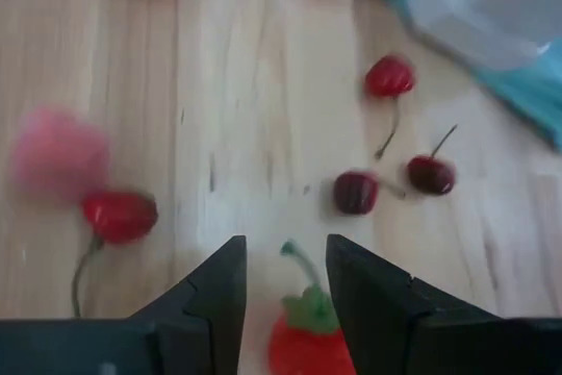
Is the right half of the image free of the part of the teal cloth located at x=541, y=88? no
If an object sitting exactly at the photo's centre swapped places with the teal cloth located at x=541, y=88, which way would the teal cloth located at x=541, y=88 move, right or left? left
